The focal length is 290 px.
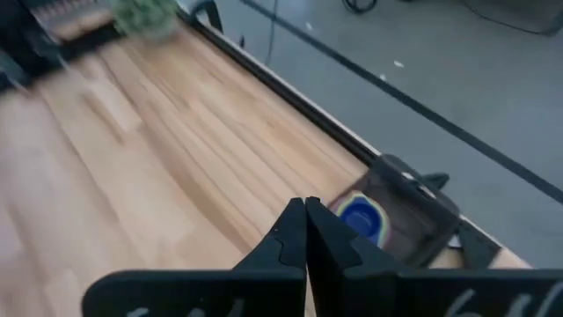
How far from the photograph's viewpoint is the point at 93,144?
1.871 ft

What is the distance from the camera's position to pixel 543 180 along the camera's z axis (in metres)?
1.384

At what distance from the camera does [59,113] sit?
61.8 centimetres

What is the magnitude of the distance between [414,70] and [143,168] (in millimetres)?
1812

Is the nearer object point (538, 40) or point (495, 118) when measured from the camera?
point (495, 118)

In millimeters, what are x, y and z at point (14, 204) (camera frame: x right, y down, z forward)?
(-472, 76, 505)

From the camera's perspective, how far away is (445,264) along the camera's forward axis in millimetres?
419

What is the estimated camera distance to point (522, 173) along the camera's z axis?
4.619 ft

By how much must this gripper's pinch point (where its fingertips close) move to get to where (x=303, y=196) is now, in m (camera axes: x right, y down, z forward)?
(0.032, 0.041, 0.387)

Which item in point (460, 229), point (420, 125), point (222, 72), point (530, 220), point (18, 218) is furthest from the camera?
point (420, 125)

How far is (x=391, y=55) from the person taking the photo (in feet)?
6.244

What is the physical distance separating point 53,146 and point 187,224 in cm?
34.6

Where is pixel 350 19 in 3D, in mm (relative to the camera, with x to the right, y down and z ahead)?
(537, -1068, 2140)

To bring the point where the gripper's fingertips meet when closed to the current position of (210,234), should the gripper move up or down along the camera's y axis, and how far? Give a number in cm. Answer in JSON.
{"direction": "down", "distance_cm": 9.9}

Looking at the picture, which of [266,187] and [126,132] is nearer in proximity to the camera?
[266,187]

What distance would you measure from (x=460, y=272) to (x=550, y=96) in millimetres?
2317

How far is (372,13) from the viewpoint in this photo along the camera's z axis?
2.169 metres

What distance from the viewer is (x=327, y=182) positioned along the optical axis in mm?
508

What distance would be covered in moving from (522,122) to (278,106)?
167.1cm

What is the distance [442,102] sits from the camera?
1.670 metres

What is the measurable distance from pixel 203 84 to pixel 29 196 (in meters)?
0.392

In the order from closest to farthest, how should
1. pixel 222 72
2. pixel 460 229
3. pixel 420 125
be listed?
pixel 460 229, pixel 222 72, pixel 420 125

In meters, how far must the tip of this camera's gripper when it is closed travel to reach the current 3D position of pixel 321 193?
0.395

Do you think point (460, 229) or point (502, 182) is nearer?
point (460, 229)

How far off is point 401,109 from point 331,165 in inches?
51.62

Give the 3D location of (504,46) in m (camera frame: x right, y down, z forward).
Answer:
(1.529, -0.785, 1.921)

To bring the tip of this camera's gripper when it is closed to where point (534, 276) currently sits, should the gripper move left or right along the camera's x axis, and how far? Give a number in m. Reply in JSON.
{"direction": "right", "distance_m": 0.021}
